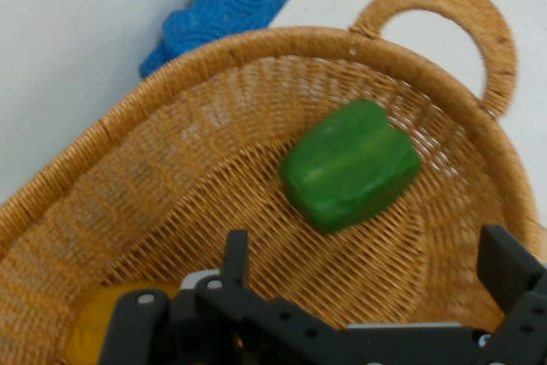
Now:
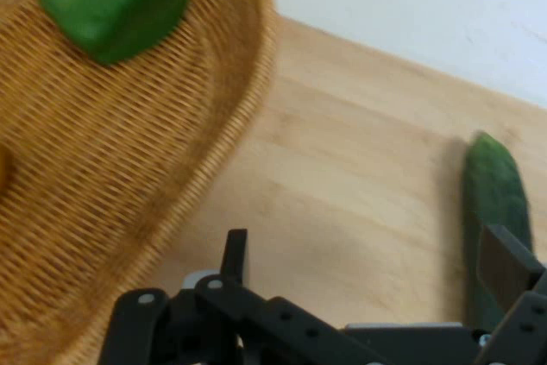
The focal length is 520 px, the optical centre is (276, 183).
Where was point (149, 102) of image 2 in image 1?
[358, 276]
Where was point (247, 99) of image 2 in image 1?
hidden
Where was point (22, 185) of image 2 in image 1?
hidden
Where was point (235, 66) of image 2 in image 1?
[455, 256]
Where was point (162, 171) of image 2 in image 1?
hidden
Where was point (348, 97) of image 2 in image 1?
out of view
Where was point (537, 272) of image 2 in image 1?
on the gripper
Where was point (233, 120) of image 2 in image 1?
hidden
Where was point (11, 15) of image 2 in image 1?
[230, 161]
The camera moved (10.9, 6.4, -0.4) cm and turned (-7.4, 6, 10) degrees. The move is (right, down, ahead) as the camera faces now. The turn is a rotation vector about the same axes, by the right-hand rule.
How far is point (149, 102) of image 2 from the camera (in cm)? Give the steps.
Match in image 1: (358, 276)
Lens distortion: small
Without the rotation = (358, 276) rotated by (7.4, -6, -10) degrees = (311, 197)
Parallax in x = 311 − 149 = 162 px
Pixels from centre = 311 − 276 = 35 px
Depth = (focal length × move right − pixels from centre × move ahead) / parallax = (520 × 10.9 − 35 × (-0.4)) / 162 = (5668 − (-14)) / 162 = 5682 / 162 = 35.1 cm
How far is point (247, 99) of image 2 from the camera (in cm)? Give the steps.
Match in image 1: hidden, so can't triangulate
Depth ≈ 27.7 cm
